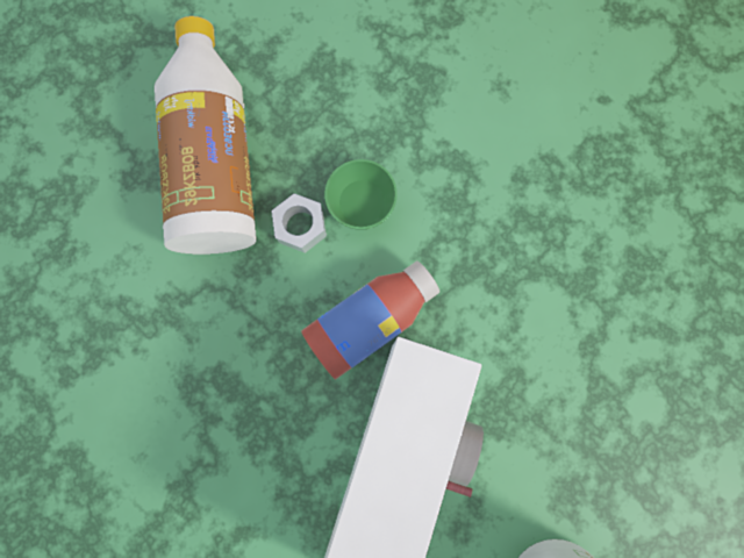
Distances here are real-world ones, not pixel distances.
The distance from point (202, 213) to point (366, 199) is 5 inches.
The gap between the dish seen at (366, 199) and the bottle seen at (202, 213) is 2 inches.
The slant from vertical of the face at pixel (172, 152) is 64°.
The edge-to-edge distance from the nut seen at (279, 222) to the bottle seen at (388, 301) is 2 inches.
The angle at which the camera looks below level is 81°.
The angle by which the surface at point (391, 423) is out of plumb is 90°.
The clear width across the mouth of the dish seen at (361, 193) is 2 inches.
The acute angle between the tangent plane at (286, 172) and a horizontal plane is 0°.
